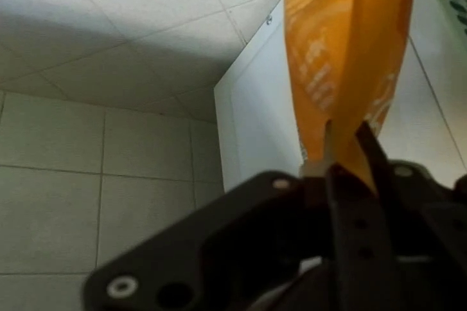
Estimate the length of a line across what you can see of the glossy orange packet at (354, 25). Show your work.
Actual size: about 3.9 cm
Endpoints: (284, 22), (409, 28)
Size in the image = sqrt((409 - 284)^2 + (28 - 22)^2) = 125 px
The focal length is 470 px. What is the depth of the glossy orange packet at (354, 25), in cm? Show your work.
Distance = focal length * actual size / size in the image = 470 * 3.9 / 125 = 14.7 cm
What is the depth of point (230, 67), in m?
0.519
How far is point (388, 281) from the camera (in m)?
0.078
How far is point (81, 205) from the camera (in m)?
0.498
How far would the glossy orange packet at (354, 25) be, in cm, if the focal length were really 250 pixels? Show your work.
Distance = focal length * actual size / size in the image = 250 * 3.9 / 125 = 7.8 cm
